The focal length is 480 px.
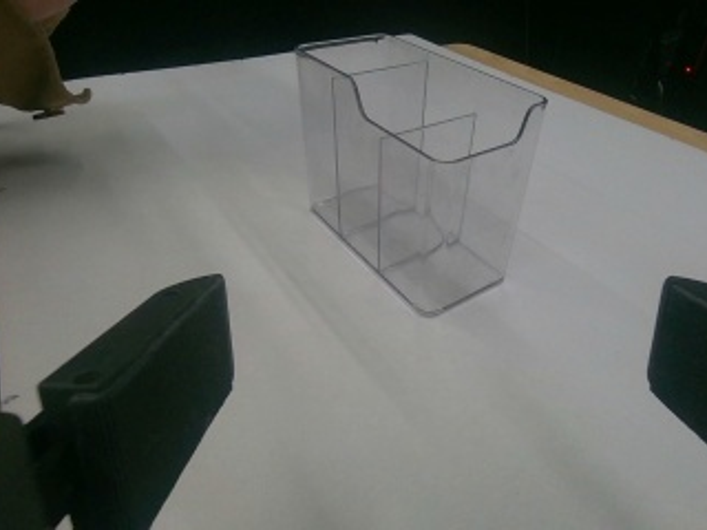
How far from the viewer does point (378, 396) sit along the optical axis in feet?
0.672

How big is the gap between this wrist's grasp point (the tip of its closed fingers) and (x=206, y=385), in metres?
0.051

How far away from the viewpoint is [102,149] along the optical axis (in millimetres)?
387

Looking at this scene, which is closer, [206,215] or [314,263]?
[314,263]

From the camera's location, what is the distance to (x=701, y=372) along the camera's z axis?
71mm

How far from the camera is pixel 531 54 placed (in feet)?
4.632

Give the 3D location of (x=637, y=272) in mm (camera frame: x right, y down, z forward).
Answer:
(167, 5, 271)

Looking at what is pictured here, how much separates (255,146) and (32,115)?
0.668 ft

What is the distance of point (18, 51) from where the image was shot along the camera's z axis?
1.070 feet

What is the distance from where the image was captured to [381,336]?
0.762 ft

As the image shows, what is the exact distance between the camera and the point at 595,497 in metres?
0.169

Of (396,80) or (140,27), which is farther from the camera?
(140,27)

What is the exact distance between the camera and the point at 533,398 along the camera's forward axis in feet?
0.667

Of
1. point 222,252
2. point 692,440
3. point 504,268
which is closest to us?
point 692,440

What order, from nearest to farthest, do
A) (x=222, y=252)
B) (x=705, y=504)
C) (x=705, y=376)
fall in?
(x=705, y=376) < (x=705, y=504) < (x=222, y=252)

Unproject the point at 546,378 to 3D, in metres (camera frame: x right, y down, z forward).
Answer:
(0.087, 0.051, 0.211)

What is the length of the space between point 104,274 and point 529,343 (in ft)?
0.736

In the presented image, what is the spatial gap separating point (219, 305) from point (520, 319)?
0.187 metres

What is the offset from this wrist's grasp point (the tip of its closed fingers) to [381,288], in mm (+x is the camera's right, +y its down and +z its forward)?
(-1, 6, 148)

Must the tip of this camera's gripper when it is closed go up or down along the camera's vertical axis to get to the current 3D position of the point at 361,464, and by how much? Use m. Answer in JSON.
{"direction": "down", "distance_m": 0.069}

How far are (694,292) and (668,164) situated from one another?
37.5 cm

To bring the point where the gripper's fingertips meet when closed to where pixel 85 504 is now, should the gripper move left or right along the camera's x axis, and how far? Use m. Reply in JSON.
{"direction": "left", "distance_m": 0.050}

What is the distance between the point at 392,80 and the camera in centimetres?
26.4

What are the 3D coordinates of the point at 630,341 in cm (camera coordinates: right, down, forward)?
(13.8, 3.8, 22.9)

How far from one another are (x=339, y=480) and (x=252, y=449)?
0.035m

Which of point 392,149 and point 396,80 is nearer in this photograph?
point 392,149

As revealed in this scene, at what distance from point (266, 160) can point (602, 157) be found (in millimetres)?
274
